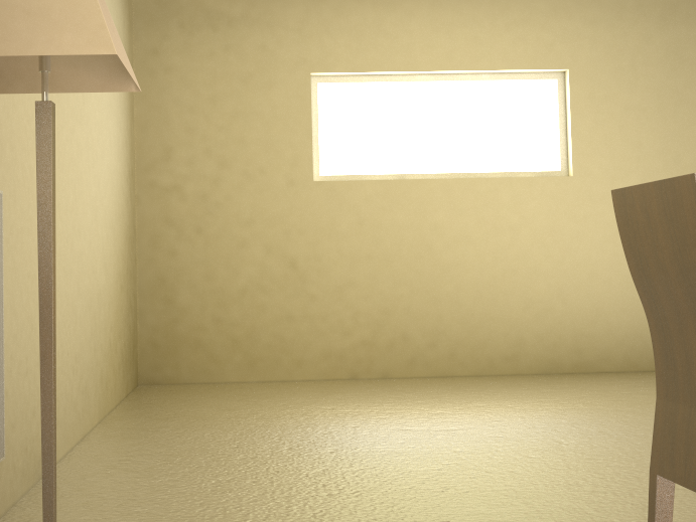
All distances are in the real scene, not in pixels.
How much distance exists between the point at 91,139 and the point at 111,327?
4.10 ft

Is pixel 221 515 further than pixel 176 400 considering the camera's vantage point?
No

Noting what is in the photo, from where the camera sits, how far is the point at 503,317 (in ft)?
23.0

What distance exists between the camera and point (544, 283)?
7048 mm

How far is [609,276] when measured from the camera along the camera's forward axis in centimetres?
710

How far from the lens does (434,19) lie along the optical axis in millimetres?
6987

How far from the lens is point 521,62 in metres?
7.05

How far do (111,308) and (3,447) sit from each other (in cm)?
377

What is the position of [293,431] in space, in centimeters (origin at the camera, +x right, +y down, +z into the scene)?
(-29, 90, 472)

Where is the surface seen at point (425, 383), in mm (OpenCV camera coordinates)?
(561, 895, 6607)

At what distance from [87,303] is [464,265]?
3221 mm

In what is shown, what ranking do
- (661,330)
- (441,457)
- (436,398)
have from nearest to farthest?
(661,330) < (441,457) < (436,398)

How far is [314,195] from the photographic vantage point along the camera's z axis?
6875 millimetres

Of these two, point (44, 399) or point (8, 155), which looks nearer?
point (44, 399)

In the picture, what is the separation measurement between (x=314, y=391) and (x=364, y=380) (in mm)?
676

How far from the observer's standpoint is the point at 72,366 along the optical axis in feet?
14.2

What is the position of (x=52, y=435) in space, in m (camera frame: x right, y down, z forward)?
(-0.85, 0.50, 2.53)

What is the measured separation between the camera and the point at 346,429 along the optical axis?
4.77 m

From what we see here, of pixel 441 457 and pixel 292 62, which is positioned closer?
pixel 441 457

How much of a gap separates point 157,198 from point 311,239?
1.22m

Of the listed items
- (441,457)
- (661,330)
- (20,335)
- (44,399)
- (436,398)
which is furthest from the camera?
(436,398)

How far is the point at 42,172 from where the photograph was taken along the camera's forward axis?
2.53 meters

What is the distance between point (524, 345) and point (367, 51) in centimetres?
258
